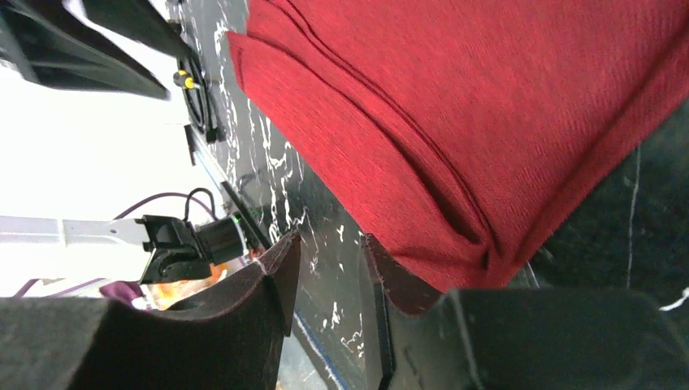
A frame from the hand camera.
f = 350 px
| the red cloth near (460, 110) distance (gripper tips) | 75 mm. |
